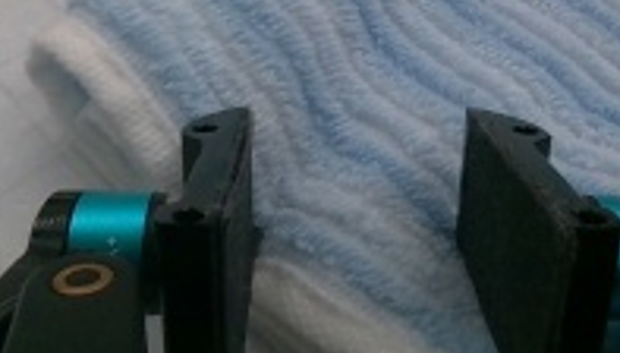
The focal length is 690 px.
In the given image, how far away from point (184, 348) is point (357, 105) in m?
0.06

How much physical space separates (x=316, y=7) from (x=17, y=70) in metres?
0.06

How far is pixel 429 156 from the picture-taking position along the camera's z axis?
112mm

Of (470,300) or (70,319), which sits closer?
(70,319)

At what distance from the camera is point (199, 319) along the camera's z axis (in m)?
0.07

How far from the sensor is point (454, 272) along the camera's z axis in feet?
0.33

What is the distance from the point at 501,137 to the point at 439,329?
0.03 meters

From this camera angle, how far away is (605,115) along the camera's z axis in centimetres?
13.3

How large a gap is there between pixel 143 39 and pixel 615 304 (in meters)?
0.07

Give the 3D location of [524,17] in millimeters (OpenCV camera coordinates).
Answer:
(47, -35, 149)

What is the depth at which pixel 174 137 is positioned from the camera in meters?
0.10

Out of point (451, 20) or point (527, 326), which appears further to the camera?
point (451, 20)

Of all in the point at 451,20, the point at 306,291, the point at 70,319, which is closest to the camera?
the point at 70,319

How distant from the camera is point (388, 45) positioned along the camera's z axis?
132 millimetres

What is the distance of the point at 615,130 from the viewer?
13.0 centimetres

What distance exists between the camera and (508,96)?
130 mm

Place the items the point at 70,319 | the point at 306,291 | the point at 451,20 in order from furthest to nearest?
the point at 451,20, the point at 306,291, the point at 70,319

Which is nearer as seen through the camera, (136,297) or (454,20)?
(136,297)

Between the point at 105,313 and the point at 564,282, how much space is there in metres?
0.05

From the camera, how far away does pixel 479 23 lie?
0.14 meters

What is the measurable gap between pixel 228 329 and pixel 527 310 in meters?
0.04

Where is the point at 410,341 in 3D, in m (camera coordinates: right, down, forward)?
(0.013, 0.022, 0.093)

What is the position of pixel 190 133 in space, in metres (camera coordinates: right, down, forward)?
(-0.016, -0.006, 0.090)
